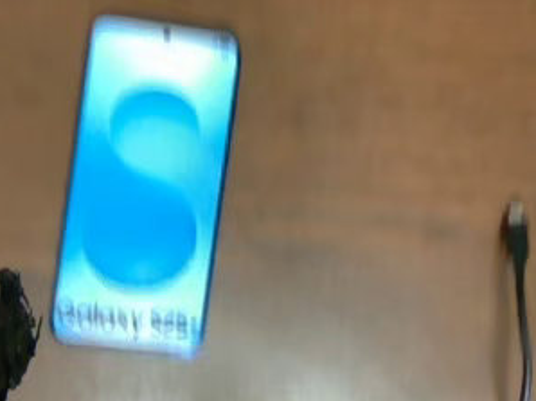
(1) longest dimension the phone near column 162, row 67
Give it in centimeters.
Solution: 16.1 centimeters
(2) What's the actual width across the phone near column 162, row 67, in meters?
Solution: 0.073 meters
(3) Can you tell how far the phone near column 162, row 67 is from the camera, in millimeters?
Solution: 286 millimeters
